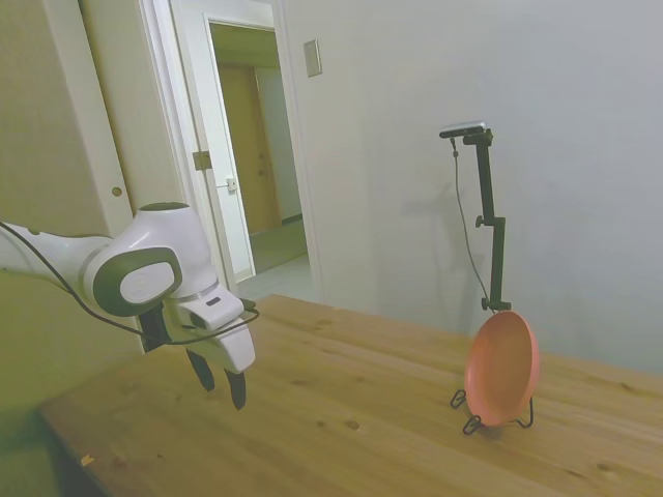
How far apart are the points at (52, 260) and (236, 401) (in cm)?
34.3
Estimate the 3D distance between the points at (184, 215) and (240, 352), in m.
0.213
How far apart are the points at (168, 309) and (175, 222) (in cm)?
14.1
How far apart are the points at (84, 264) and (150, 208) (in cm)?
10.9
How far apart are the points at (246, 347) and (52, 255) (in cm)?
28.9
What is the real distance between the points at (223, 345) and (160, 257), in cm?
15.4
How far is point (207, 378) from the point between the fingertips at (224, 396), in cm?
4.6
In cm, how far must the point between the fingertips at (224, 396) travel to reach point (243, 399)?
5.1
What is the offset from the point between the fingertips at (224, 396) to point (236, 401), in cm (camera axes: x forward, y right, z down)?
-4.3, 3.2, -0.7
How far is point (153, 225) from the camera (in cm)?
54.8
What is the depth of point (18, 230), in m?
0.510
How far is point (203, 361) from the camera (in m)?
0.716
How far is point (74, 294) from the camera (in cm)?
57.0
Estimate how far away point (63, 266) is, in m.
0.556
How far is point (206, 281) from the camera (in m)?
0.606
